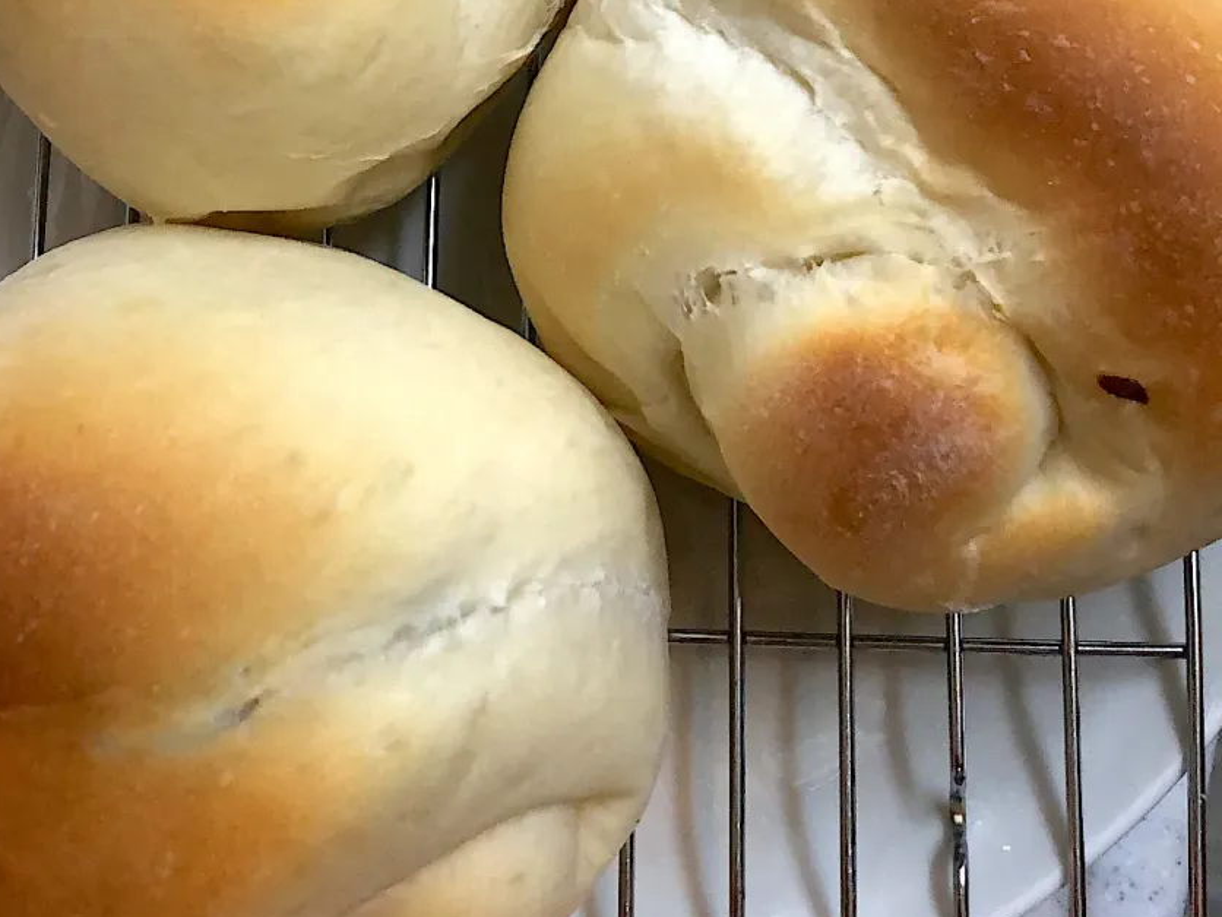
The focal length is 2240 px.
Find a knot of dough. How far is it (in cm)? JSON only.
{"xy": [868, 411], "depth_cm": 25.8}
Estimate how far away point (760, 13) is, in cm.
27.3
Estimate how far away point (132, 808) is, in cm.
24.6
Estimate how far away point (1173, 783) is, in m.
0.295
